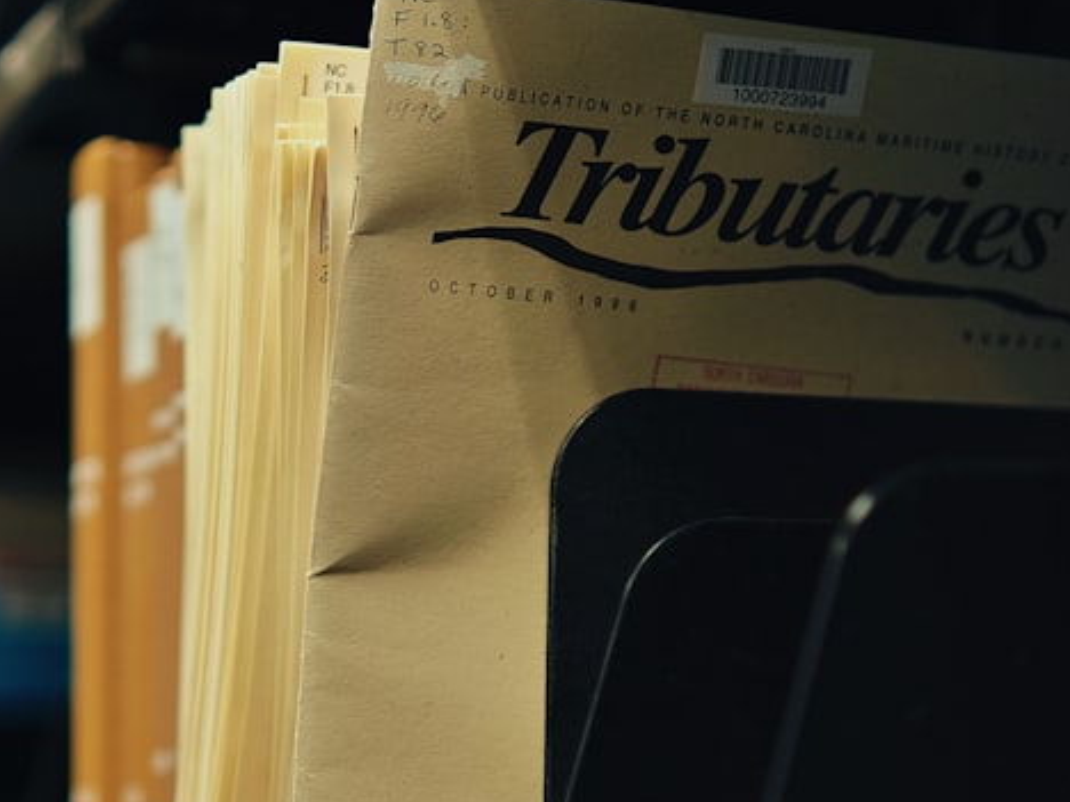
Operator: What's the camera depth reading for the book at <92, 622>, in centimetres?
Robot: approximately 96.8 cm
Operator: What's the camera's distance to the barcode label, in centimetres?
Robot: approximately 80.5 cm
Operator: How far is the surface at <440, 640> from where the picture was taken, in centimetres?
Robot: approximately 79.4 cm
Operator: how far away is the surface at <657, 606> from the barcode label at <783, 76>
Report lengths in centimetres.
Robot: approximately 15.1 cm
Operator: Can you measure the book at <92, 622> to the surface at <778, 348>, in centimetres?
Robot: approximately 22.8 cm
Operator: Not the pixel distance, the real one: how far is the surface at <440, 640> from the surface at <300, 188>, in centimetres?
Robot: approximately 11.3 cm
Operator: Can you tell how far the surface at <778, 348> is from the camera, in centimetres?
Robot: approximately 82.2 cm
